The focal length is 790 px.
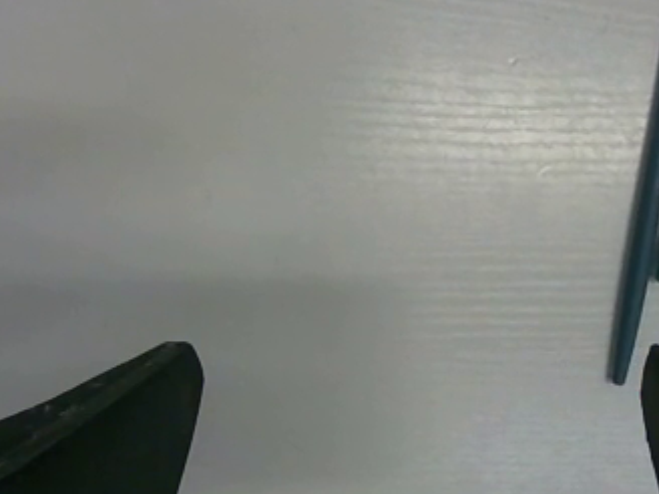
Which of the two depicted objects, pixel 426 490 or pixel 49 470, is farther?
pixel 426 490

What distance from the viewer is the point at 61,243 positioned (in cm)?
26.7

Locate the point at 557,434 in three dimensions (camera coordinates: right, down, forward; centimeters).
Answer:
(8.5, 7.1, 28.4)

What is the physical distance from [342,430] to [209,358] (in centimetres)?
5.3

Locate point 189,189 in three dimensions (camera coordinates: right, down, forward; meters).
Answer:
(-0.045, -0.019, 0.267)

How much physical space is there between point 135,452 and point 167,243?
0.148m

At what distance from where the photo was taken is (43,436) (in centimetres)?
10.2

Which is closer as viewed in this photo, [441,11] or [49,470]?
[49,470]

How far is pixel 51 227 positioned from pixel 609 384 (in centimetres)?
20.2

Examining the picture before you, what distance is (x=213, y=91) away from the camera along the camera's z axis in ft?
0.868

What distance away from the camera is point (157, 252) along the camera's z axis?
269 mm

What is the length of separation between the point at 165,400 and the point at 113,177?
141mm

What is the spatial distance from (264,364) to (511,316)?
8.9 cm

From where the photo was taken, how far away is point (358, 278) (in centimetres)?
27.3

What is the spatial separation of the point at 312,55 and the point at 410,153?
0.150 ft

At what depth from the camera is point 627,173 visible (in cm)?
27.5

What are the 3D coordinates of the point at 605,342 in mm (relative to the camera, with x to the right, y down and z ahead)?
(103, 36, 281)

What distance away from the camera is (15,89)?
0.857 feet

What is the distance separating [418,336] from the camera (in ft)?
0.908

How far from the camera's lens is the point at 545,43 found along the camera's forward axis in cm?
26.9
